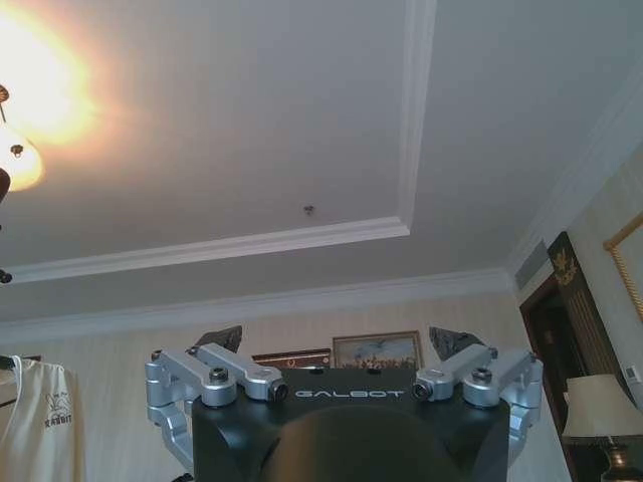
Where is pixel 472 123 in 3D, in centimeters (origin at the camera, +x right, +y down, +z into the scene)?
(80.5, -63.0, 202.9)

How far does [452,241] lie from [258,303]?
2.01 m

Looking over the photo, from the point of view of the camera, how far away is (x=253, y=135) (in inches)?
85.51

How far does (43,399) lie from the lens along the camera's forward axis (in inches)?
35.70

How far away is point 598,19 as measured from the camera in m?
1.55

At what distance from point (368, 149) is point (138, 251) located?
7.078 ft

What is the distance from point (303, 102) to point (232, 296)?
2.52 meters

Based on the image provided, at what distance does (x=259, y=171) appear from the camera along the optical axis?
8.069 ft

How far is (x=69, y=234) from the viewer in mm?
3002

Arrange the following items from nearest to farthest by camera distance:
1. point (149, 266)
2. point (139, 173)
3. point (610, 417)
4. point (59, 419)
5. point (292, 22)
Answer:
point (59, 419)
point (292, 22)
point (610, 417)
point (139, 173)
point (149, 266)

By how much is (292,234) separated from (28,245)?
6.924 ft

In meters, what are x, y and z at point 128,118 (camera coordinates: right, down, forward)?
(-0.976, -0.648, 2.015)

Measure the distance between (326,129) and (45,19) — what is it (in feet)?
4.29

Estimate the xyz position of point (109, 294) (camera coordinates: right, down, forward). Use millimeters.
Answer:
(-2025, 491, 3802)

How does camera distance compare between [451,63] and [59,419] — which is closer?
[59,419]

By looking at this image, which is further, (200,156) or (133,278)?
(133,278)

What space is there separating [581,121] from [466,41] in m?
0.92

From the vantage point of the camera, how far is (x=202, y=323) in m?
4.07

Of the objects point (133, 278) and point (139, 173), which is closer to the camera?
point (139, 173)

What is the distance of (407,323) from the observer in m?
3.75

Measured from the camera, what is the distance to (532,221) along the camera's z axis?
9.820ft

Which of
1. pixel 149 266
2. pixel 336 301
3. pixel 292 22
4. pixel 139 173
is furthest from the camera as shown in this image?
pixel 336 301

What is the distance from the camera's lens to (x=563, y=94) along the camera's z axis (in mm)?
1889
